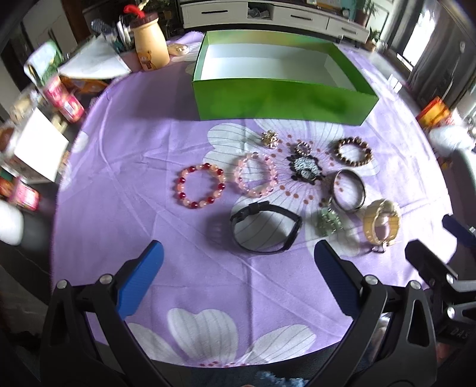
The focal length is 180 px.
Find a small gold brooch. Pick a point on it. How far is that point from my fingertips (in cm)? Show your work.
Where the fingertips would meet: at (237, 236), depth: about 13.1 cm
Small gold brooch: at (269, 138), depth: about 22.9 cm
Forward = object depth - fingertip depth = 22.9 - 13.1 = 9.8 cm
Right of the fingertips: about 4.1 cm
Down from the fingertips: about -10.0 cm
Straight-line distance = sqrt(forward^2 + right^2 + down^2) = sqrt(9.8^2 + 4.1^2 + (-10.0)^2) = 14.6 cm
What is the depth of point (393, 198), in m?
0.211
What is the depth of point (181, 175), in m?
0.221
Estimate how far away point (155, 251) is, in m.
0.100
